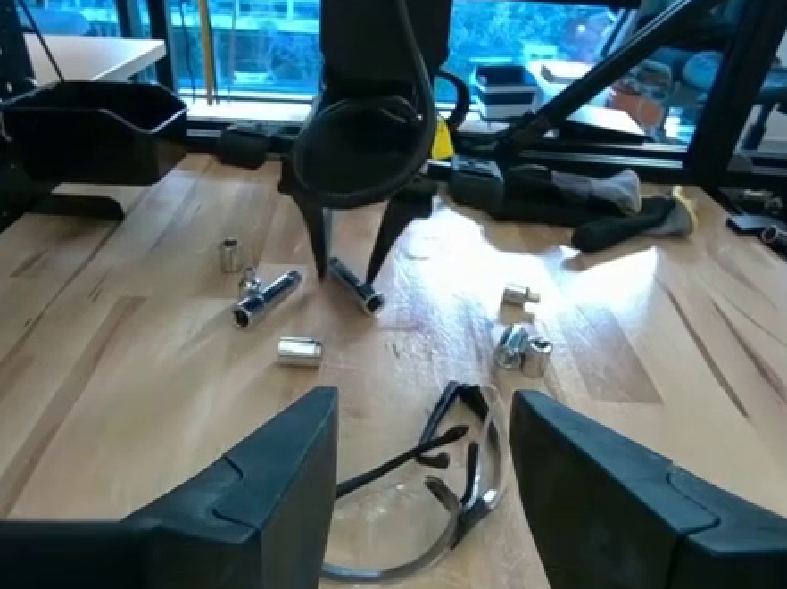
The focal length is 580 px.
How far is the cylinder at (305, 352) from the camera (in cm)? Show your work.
True size ≈ 2.7 cm
Edge pixels: (277, 352), (322, 352)
Size in the image = 322 - 277 = 45 px
Depth = focal length · true size / size in the image = 580 · 2.7 / 45 = 34.8 cm
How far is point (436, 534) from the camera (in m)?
0.26
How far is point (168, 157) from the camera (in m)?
0.44
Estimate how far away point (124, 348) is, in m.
0.36
